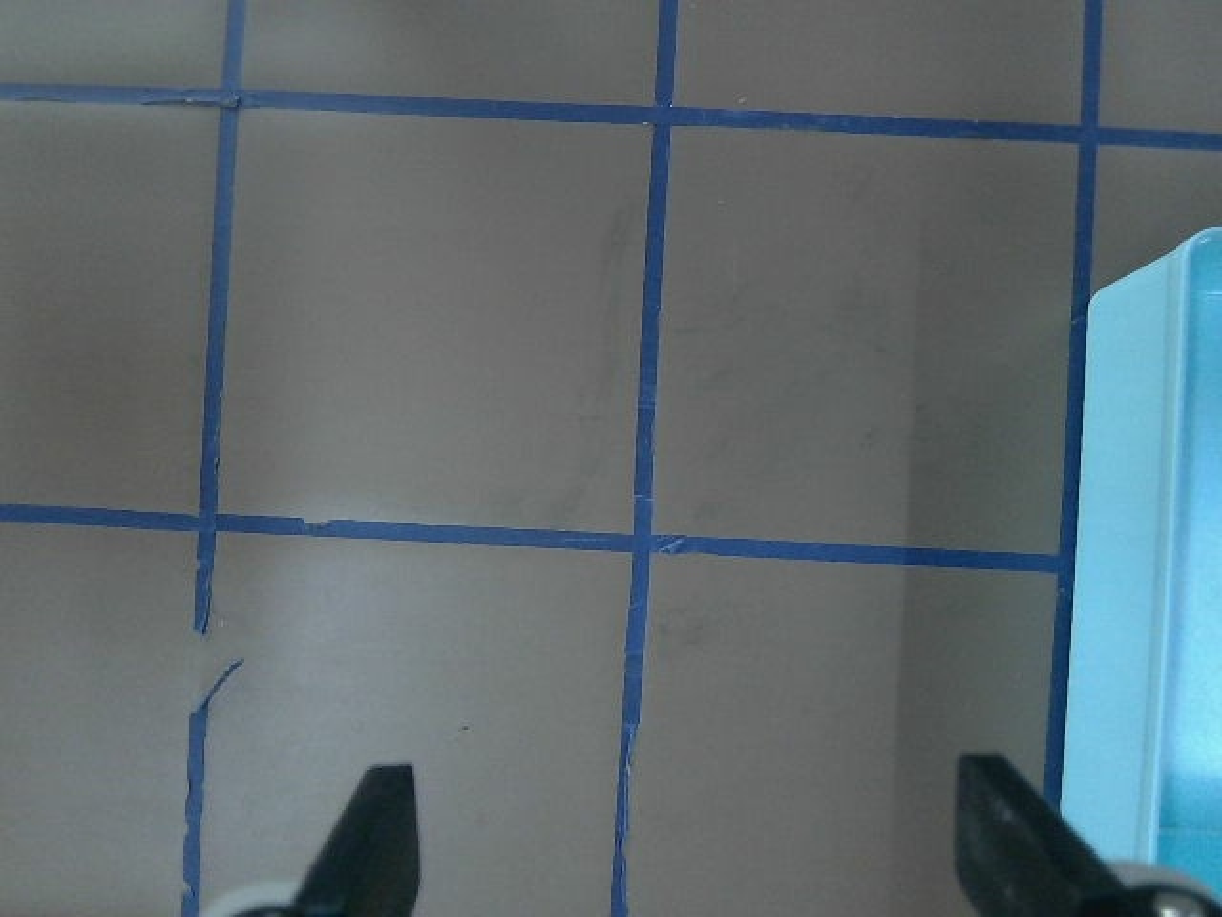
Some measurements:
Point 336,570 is 0.0 cm above the table.
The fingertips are 33.7 cm off the table.
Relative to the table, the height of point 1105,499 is 3.4 cm.
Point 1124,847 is 7.7 cm above the table.
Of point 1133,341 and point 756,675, point 1133,341 is higher.
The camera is 49.6 cm above the table.
